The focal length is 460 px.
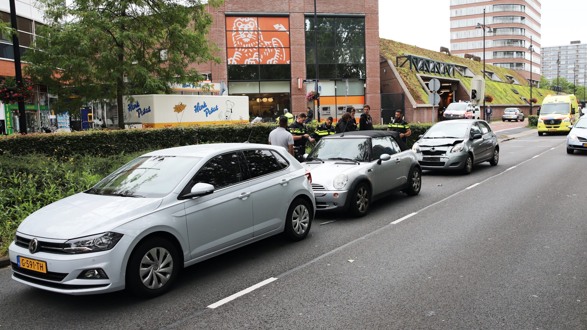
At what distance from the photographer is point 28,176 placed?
8.88 m

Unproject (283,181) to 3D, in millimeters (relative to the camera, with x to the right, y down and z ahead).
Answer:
(-139, 228, 6355)

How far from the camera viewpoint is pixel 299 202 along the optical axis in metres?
6.67

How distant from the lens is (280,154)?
6.72m

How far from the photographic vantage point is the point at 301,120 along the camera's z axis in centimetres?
1166

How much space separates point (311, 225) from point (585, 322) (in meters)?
4.14

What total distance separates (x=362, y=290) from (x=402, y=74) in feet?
133

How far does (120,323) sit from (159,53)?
15386 mm

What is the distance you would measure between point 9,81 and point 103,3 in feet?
15.1

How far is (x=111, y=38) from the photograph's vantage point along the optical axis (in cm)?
1594

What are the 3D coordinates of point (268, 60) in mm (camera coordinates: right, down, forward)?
(-1888, -7909, 34656)

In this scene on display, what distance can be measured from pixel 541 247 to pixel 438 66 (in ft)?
158

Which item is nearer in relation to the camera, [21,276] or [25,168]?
[21,276]

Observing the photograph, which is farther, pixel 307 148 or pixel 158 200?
pixel 307 148

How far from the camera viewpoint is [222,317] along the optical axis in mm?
4172

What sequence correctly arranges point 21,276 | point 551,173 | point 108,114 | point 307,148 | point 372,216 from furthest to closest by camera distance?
point 108,114 → point 307,148 → point 551,173 → point 372,216 → point 21,276

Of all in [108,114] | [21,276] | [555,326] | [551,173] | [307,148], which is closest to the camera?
[555,326]

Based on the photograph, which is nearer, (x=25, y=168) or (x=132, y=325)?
(x=132, y=325)

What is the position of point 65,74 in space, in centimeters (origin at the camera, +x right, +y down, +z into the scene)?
(-850, -339, 1700)

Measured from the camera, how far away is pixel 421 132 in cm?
2064

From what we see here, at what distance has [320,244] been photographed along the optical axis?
6574 mm

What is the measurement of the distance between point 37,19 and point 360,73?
2301 cm

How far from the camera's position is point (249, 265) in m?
5.70
